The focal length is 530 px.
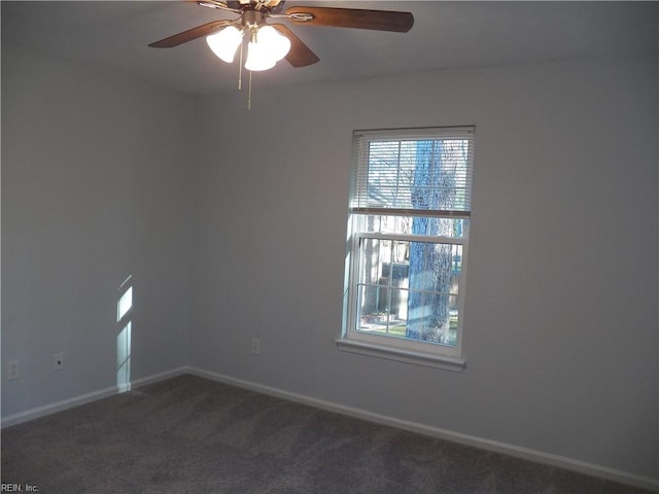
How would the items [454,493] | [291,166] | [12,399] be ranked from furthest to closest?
[291,166] → [12,399] → [454,493]

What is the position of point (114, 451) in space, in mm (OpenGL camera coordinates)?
(-1205, -1147, -2979)

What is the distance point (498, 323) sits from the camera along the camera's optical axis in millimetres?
3154

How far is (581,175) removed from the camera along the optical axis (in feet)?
9.56

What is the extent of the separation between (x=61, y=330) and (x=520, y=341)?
289 centimetres

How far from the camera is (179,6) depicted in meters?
2.39

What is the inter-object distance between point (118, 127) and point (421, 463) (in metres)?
2.97

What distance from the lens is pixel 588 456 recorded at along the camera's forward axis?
116 inches

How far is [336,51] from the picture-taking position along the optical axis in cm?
298

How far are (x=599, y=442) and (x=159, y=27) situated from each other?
3205 millimetres

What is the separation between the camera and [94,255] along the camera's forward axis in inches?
143

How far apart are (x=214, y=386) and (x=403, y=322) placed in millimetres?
1595

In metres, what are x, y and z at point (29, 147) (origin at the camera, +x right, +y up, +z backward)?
(-1.81, 0.60, -3.21)

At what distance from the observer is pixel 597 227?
288 cm

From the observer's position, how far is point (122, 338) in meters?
3.87

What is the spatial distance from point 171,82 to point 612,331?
3.30m

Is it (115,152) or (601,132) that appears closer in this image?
(601,132)

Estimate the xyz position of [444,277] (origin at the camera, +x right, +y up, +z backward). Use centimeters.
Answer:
(74, -19, -340)

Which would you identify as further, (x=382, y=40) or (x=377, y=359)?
(x=377, y=359)

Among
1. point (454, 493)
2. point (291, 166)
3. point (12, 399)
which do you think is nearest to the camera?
point (454, 493)

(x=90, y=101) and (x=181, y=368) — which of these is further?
(x=181, y=368)

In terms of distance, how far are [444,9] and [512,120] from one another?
1005mm

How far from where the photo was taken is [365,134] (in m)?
3.58
